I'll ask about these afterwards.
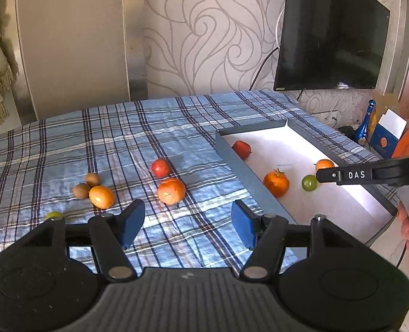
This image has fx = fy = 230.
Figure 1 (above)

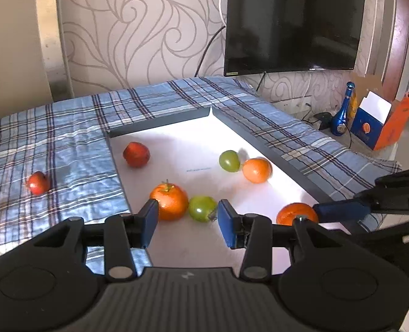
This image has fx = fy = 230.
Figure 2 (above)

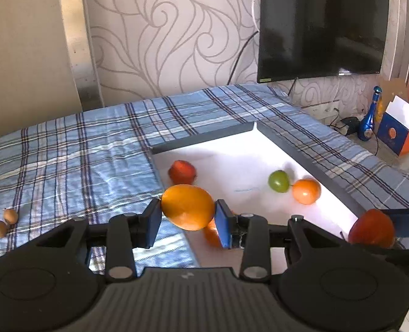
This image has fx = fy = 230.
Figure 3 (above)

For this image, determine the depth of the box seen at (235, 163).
~0.324 m
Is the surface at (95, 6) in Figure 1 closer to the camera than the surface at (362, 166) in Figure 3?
No
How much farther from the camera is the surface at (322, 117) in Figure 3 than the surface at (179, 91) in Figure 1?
0.290 m
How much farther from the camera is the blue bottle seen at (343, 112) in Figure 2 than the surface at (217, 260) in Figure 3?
0.847 m
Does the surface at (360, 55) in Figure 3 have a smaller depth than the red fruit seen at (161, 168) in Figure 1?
No
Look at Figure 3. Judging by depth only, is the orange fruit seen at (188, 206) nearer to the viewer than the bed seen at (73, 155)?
Yes
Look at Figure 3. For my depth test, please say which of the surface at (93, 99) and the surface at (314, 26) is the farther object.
The surface at (314, 26)
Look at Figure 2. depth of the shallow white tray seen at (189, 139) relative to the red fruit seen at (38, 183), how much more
~0.109 m
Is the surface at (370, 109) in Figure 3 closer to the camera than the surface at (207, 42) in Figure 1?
No
